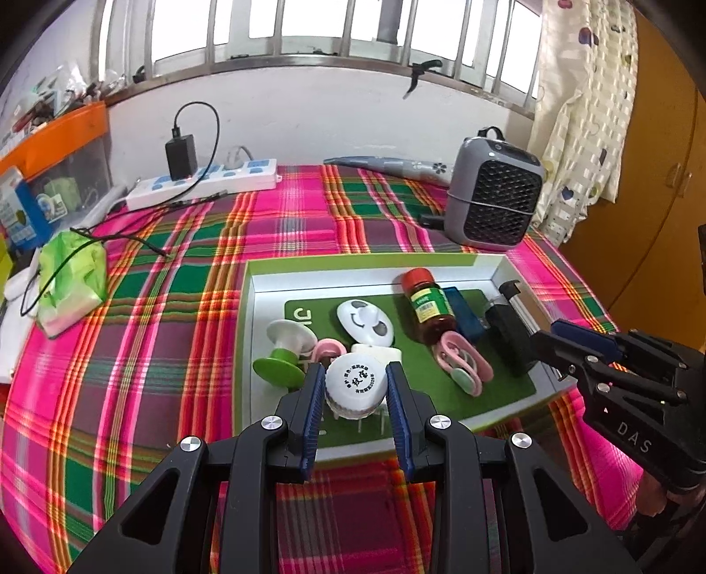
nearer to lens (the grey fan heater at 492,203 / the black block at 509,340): the black block
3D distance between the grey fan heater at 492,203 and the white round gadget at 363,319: 199 mm
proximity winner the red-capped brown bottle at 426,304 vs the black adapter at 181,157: the red-capped brown bottle
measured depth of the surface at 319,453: 137 mm
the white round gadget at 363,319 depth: 179 mm
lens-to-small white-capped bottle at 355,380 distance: 110 mm
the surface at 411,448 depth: 71 mm
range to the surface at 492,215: 262 mm
